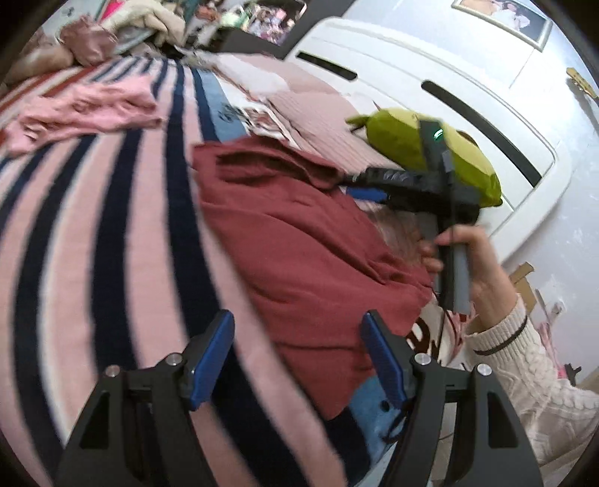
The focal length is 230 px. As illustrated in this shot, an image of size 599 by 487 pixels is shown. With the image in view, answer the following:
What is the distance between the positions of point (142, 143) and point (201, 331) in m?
0.261

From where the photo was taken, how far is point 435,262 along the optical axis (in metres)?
0.208

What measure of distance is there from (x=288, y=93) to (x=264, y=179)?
0.551 meters

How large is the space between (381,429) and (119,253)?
0.831 feet

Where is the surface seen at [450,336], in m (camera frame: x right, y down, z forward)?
(0.233, 0.127, 0.277)

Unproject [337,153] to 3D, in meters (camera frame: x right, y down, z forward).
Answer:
(0.075, -0.192, 0.409)

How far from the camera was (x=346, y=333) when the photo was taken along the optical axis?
14.3cm

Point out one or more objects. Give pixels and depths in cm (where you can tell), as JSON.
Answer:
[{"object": "green plush toy", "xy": [408, 146], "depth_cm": 40.9}, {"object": "striped blanket", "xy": [94, 244]}, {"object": "white headboard", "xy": [412, 67]}, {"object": "dark red garment", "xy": [307, 255], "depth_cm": 17.4}, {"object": "crumpled pink garment", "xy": [86, 109]}]

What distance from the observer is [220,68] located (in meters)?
0.711

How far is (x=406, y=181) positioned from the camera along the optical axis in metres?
0.195

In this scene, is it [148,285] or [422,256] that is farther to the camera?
[422,256]

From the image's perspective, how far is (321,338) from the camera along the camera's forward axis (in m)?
0.143

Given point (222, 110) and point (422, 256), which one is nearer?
point (422, 256)

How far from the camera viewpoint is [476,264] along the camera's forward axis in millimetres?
183

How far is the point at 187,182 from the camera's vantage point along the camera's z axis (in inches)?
8.73

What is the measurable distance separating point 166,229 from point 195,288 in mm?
62

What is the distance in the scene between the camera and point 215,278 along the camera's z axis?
0.549ft

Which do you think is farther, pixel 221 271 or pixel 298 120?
pixel 298 120
